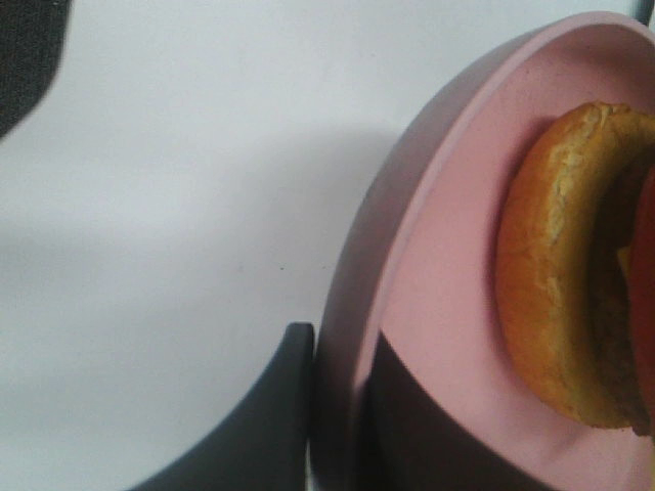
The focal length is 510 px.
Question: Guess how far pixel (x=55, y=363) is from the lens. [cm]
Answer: Around 21.9cm

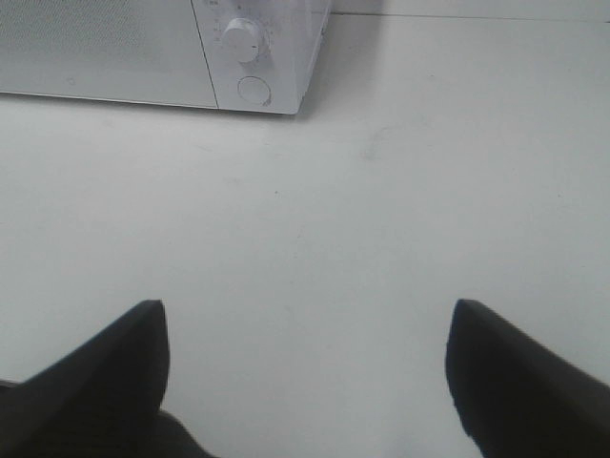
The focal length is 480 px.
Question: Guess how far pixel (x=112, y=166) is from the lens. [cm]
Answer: Around 50.7cm

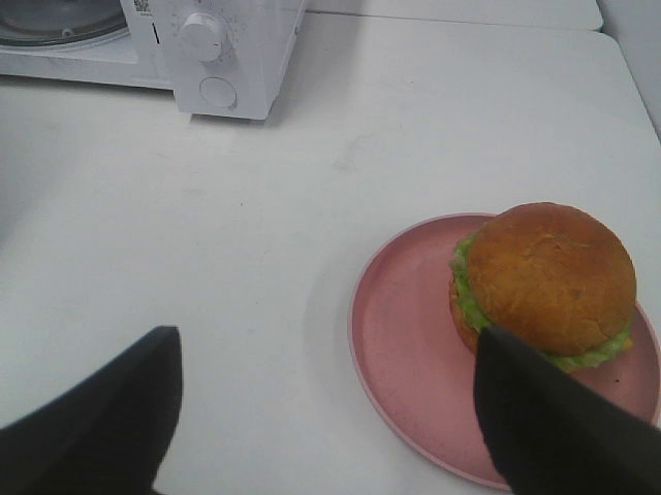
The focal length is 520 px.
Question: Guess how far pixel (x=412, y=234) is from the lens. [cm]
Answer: Around 40.9cm

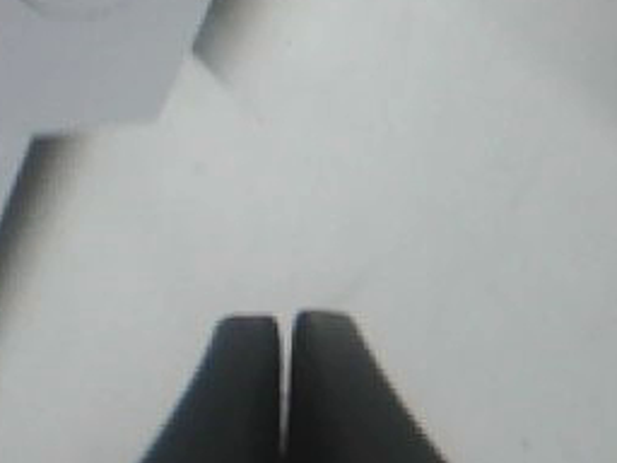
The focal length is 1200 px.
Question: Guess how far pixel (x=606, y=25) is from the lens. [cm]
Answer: Around 17.3cm

